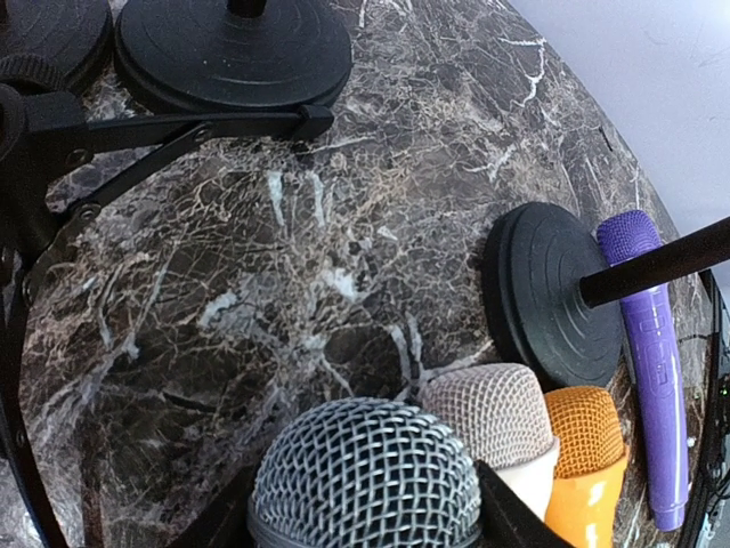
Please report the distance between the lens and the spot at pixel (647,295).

19.7 centimeters

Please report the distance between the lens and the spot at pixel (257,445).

11.3 centimeters

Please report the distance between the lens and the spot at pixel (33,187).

6.4 centimeters

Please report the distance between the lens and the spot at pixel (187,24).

12.6 centimeters

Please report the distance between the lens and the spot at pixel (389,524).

6.1 centimeters

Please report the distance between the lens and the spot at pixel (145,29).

11.9 centimeters

